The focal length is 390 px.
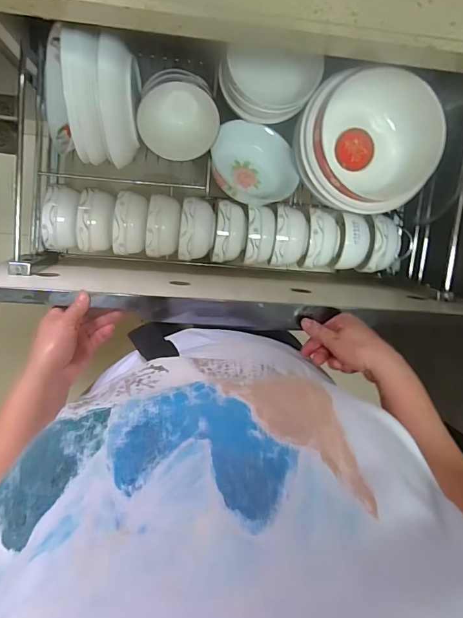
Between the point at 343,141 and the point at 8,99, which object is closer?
the point at 343,141

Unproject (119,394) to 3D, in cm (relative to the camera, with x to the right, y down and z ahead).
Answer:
(-8.0, 5.6, 28.1)

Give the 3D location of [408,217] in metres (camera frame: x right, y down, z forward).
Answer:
(0.324, -0.178, 0.752)

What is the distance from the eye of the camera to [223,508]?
212 mm

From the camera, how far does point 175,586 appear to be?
18.1 cm

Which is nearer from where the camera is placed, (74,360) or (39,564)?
(39,564)

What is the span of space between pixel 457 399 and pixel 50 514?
0.74 metres

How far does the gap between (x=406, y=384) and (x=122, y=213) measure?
447mm

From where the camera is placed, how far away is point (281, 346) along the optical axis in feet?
1.78

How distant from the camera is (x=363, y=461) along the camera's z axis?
238 millimetres

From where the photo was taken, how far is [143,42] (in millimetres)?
559

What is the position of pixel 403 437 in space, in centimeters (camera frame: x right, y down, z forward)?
(10.5, 7.6, 27.4)

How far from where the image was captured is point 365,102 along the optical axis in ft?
2.09

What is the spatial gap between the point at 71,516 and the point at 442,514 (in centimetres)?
19.4

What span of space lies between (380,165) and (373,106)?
0.10 m

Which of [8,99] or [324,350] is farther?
[8,99]

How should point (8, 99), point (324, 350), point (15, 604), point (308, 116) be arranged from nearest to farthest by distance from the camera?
point (15, 604) → point (324, 350) → point (308, 116) → point (8, 99)

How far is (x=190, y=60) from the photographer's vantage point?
589 mm

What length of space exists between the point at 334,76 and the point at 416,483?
0.56 meters

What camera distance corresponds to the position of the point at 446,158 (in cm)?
64.8

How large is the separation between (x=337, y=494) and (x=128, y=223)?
1.638 feet

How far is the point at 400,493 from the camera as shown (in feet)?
0.76

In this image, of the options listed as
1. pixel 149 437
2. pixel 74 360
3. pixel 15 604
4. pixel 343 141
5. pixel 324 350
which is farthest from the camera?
pixel 343 141
